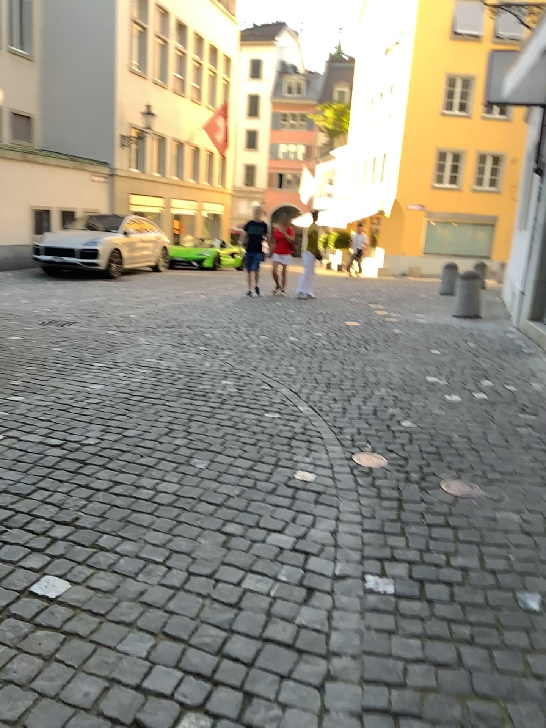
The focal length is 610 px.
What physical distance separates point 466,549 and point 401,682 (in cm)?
82

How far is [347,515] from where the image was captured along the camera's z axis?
2.70 m

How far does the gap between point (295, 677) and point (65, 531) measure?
109 centimetres

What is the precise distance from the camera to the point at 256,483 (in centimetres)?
295

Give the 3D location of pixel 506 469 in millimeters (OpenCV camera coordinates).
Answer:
(1232, 596, 3186)

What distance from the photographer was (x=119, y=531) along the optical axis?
2389 mm

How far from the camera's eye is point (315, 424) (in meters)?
3.90

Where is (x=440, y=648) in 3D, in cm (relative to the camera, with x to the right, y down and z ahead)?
(52, 90, 187)

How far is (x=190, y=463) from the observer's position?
10.2 ft

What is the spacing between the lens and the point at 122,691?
5.31 ft

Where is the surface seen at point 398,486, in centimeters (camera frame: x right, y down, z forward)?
(63, 65, 300)

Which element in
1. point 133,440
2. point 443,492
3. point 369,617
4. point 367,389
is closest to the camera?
point 369,617

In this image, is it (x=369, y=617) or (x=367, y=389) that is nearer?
(x=369, y=617)

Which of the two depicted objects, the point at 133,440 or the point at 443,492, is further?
the point at 133,440

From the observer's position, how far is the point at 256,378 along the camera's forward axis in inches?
193

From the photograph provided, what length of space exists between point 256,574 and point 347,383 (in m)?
2.79

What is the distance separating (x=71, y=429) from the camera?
3.42 meters

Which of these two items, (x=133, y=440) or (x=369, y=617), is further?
(x=133, y=440)

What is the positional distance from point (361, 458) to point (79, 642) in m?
1.87

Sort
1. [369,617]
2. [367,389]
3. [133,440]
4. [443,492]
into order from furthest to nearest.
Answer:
1. [367,389]
2. [133,440]
3. [443,492]
4. [369,617]

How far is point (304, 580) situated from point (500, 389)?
10.1ft

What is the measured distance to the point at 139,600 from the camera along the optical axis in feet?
6.52

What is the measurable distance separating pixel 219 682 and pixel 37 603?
26.2 inches
